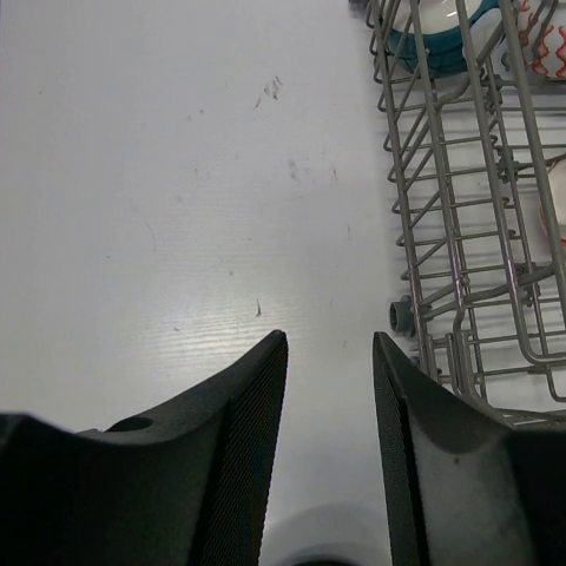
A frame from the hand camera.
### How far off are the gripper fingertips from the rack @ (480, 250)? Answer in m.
0.299 m.

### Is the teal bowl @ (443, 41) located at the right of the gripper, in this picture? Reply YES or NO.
YES.

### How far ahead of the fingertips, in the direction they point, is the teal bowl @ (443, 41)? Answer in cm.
29.7 cm.

